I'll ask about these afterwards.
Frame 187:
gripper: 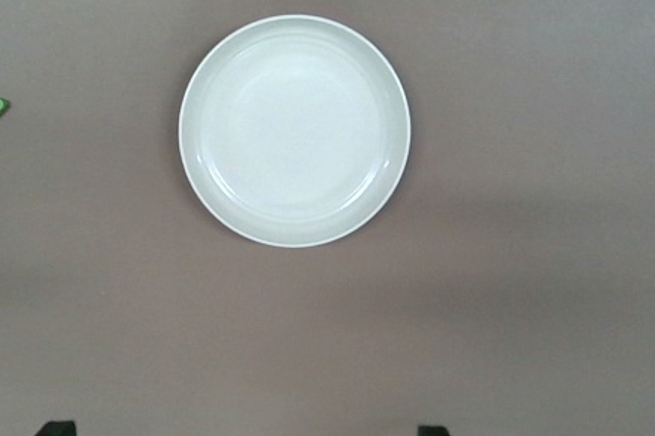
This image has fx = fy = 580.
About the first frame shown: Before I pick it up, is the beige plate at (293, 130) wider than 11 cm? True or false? True
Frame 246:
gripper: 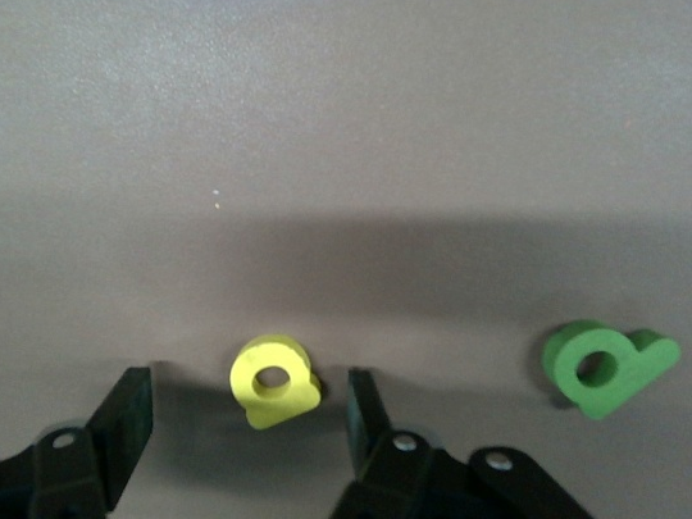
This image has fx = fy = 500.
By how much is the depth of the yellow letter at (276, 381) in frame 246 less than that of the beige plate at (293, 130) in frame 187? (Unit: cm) 35.7 cm
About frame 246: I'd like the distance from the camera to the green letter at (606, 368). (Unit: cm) About 14.4 cm
